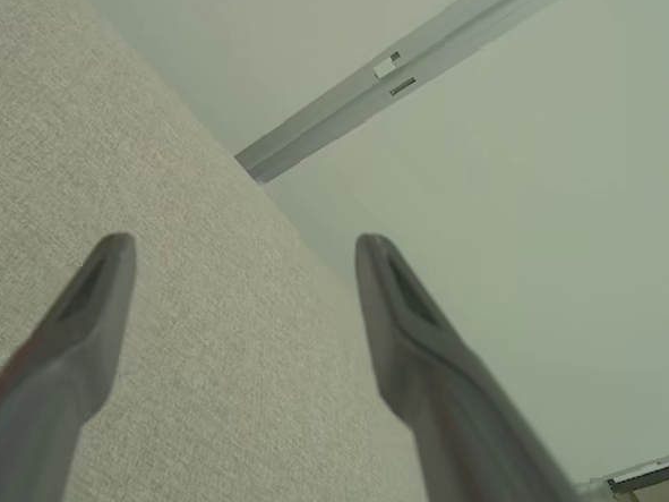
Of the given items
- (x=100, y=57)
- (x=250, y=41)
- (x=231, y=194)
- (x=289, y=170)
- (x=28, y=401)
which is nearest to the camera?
(x=28, y=401)

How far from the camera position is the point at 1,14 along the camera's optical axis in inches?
9.67

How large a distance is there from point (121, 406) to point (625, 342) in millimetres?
918

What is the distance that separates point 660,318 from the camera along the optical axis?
3.030ft

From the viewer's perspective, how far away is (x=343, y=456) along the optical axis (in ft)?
1.104

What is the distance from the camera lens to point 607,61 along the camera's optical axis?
27.55 inches

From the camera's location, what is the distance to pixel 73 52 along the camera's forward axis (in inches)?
11.34

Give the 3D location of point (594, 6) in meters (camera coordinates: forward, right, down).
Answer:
(0.660, 0.288, -0.274)

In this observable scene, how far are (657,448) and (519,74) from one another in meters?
0.763

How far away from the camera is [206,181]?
357 mm

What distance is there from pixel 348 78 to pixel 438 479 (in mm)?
663

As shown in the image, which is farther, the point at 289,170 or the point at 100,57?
the point at 289,170

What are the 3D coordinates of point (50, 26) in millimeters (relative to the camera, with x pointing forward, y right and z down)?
(279, -156, -125)

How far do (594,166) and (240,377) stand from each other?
2.138 ft

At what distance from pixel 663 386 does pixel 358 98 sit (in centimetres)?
70.8

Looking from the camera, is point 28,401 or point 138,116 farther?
point 138,116

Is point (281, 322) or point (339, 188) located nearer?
point (281, 322)

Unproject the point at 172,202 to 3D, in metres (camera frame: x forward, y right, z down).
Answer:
(0.305, -0.091, -0.028)

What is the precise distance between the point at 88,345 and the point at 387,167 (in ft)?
2.393

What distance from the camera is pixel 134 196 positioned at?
10.72 inches

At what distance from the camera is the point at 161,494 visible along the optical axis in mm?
206

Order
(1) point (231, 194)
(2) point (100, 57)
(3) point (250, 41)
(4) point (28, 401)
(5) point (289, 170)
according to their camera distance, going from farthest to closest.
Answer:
(5) point (289, 170)
(3) point (250, 41)
(1) point (231, 194)
(2) point (100, 57)
(4) point (28, 401)

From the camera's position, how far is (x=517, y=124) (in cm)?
74.8
